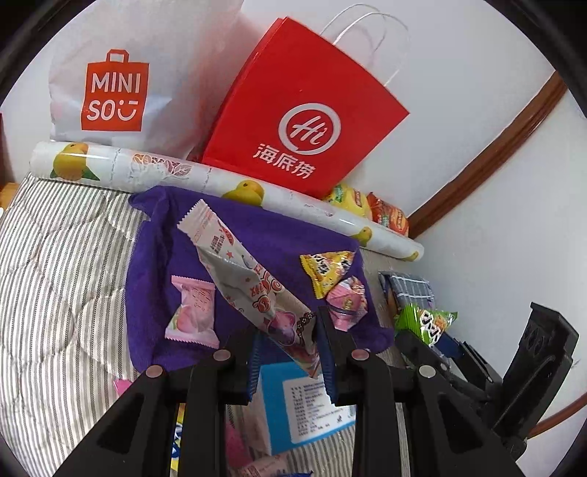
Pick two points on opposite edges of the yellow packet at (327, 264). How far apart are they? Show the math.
True size ≈ 5.5 cm
Opposite edges: (326, 252), (330, 288)
Size in pixels = √((330 - 326)² + (288 - 252)²) = 36 px
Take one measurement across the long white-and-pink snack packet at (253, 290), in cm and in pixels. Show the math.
True size ≈ 2.2 cm
Opposite edges: (236, 308), (271, 274)
Size in pixels = √((271 - 236)² + (308 - 274)²) = 49 px
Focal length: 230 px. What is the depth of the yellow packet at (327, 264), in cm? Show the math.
Distance = focal length × true size / size in pixels = 230 × 5.5 / 36 = 35.1 cm
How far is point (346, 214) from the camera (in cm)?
38.9
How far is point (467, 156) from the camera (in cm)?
48.8
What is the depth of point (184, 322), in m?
0.184
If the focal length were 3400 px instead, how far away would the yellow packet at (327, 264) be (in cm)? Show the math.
Distance = focal length × true size / size in pixels = 3400 × 5.5 / 36 = 519.4 cm
